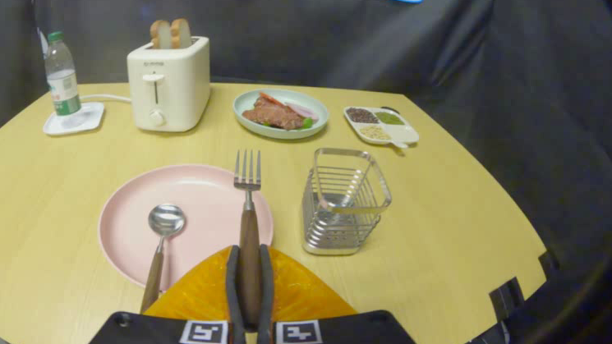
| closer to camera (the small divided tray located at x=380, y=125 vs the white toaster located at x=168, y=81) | the white toaster |
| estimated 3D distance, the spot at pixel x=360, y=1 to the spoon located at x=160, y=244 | 34.8 inches |
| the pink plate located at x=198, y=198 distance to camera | 12.9 inches |
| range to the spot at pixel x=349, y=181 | 13.9 inches |
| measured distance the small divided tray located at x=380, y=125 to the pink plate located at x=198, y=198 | 17.7 inches |
